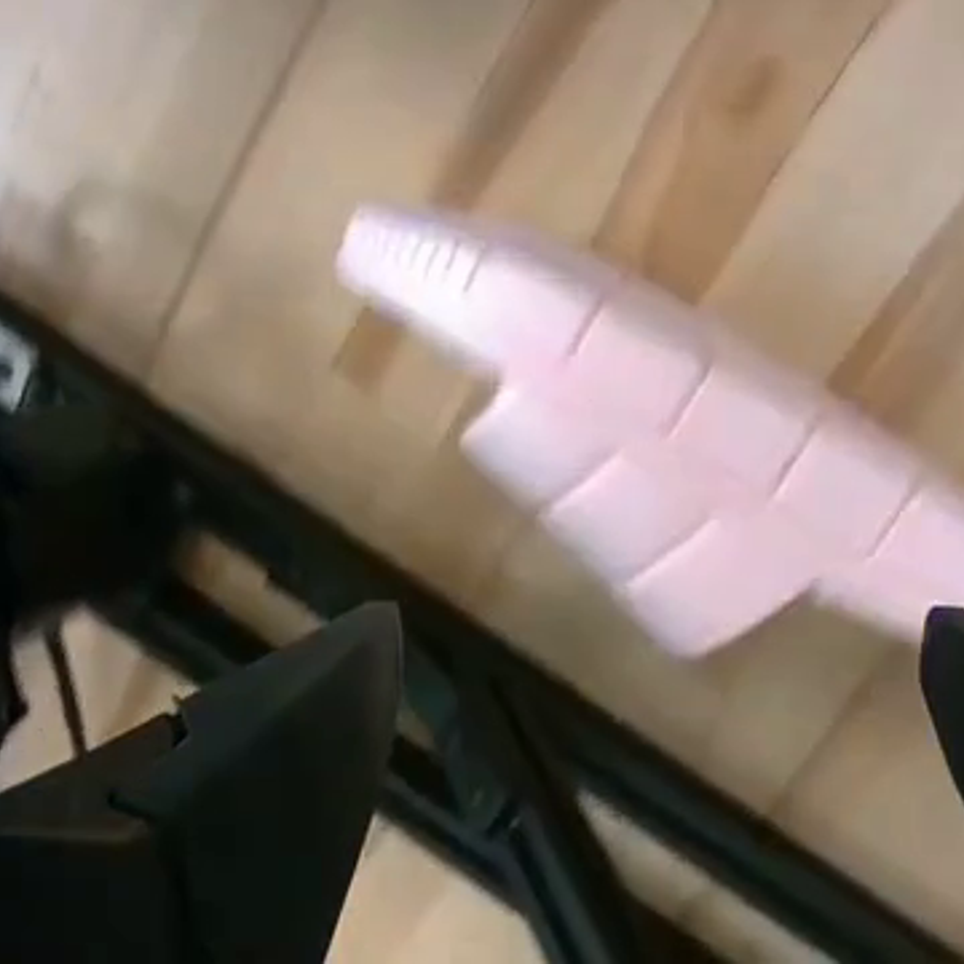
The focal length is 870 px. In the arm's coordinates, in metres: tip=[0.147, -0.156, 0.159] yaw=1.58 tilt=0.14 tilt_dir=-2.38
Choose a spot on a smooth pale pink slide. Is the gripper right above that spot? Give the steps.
Smooth pale pink slide: pixel (724, 491)
Going straight down, the gripper lands at: (671, 486)
Gap right in the image ≈ 0.012 m
Gap up in the image ≈ -0.001 m
Image right, in the arm's axes = (cos(yaw), sin(yaw)) = (cos(1.58), sin(1.58)) = (-0.009, 1.000)
Image up, in the arm's axes = (-sin(yaw), cos(yaw)) = (-1.000, -0.009)
Move = gap right * image right + gap up * image up = 0.012 * (-0.009, 1.000) + (-0.001) * (-1.000, -0.009) = (0.001, 0.012) m
Target = tip + move = (0.147, -0.156) + (0.001, 0.012) = (0.148, -0.144) m
Length of the move = sqrt(0.001^2 + 0.012^2) = 0.012 m
Lined up (within 0.02 m)? 0.012 < 0.02, so yes
